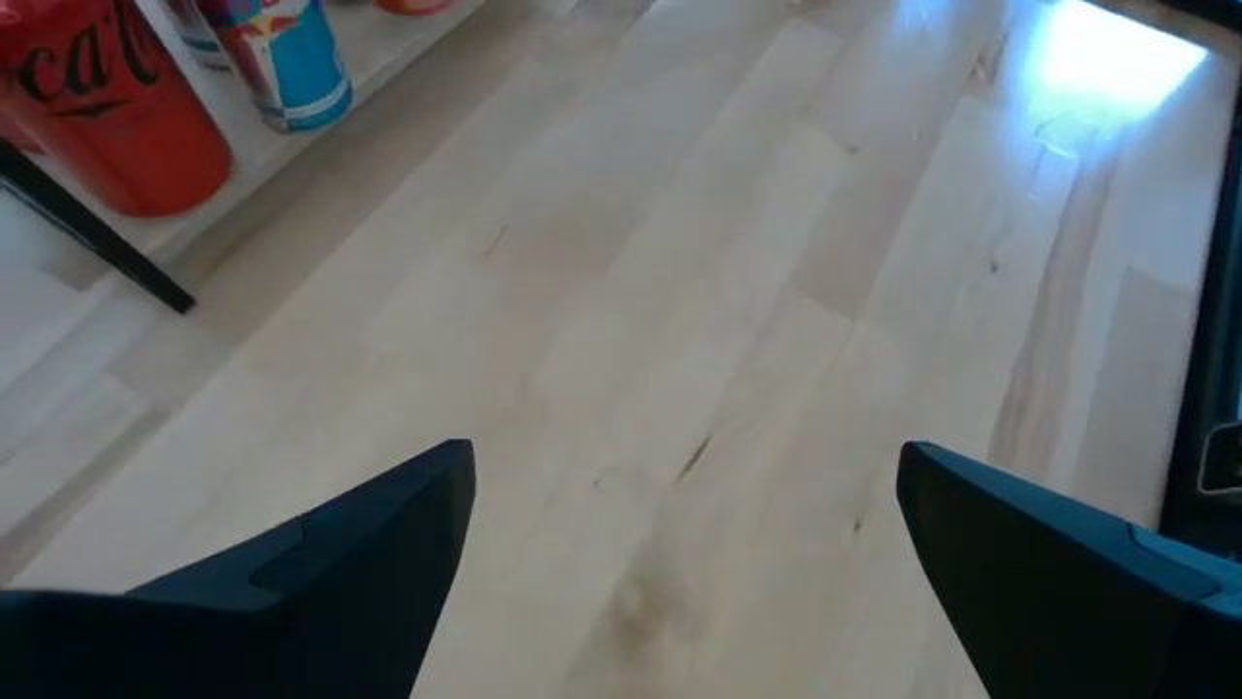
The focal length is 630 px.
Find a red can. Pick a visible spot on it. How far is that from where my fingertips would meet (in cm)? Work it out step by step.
Where the fingertips would meet: at (684, 466), depth ≈ 11.0 cm
Red can: at (98, 94), depth ≈ 24.6 cm
Ahead = object depth - fingertip depth = 24.6 - 11.0 = 13.6 cm
Right of the fingertips ≈ -21.9 cm
Down from the fingertips ≈ -12.3 cm
Total distance = √(ahead² + right² + down²) = √(13.6² + (-21.9)² + (-12.3)²) = 28.6 cm
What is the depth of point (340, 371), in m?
0.33
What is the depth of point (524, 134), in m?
0.41
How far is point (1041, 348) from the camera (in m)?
0.37
